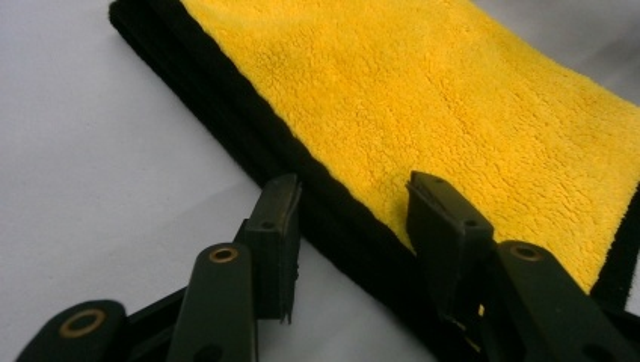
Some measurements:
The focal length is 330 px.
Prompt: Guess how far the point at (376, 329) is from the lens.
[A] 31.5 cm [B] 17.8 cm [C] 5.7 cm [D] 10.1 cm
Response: D

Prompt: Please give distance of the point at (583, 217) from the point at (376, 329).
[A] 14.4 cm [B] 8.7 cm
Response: B

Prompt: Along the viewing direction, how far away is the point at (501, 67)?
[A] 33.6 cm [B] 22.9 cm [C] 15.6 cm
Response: C

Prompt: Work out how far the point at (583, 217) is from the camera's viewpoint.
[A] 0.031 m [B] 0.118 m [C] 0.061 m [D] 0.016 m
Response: B

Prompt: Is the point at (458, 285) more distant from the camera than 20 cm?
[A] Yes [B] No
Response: B

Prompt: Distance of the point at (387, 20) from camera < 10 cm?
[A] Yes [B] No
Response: B

